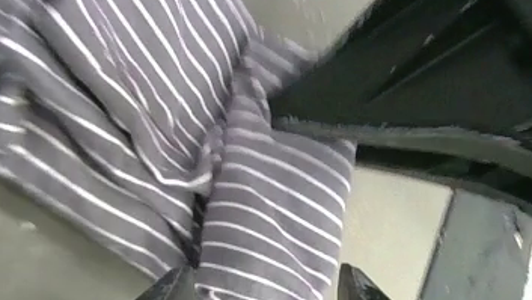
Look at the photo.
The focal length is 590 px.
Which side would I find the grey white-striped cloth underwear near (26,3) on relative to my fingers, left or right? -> left
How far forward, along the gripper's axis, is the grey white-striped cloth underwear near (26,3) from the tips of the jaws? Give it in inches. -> 2.0in
